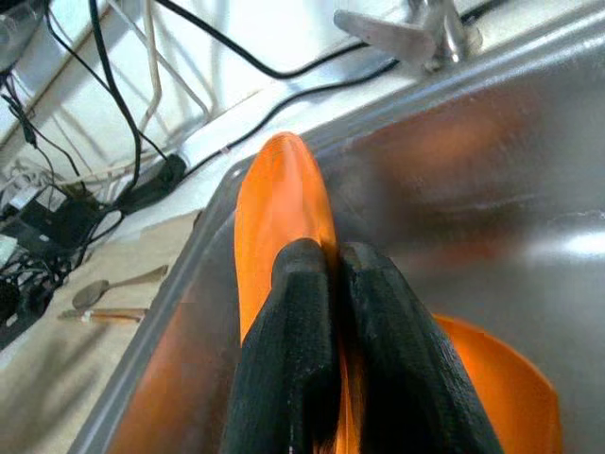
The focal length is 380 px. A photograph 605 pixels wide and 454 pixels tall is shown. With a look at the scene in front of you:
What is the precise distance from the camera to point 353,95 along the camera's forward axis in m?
0.36

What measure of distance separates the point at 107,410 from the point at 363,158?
0.29 meters

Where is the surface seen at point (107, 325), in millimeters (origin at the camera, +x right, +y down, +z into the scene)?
(-201, 113, 394)

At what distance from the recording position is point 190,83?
480 mm

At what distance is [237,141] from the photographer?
1.599 ft

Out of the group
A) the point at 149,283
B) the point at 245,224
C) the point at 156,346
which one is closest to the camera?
the point at 245,224

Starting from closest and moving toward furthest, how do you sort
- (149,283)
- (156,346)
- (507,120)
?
(507,120)
(156,346)
(149,283)

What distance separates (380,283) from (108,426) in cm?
29.9

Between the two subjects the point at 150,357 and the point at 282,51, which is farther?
the point at 282,51

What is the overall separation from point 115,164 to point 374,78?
50.2 cm

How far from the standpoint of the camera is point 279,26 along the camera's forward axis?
384mm

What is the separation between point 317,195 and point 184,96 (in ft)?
1.47

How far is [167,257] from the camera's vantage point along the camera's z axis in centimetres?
40.8

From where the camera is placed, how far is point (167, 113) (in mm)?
533

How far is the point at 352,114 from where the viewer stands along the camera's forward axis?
1.117 ft

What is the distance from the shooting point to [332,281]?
84mm

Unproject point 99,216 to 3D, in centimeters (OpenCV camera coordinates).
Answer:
(-36.5, -0.2, 69.1)

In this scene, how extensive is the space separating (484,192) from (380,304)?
305mm

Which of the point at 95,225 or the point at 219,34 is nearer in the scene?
the point at 219,34

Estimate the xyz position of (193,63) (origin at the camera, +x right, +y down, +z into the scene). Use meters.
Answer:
(-0.127, -0.183, 0.454)

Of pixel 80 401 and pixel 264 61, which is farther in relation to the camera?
pixel 264 61

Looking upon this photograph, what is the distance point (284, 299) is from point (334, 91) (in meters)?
0.36

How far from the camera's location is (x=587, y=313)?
11.10 inches
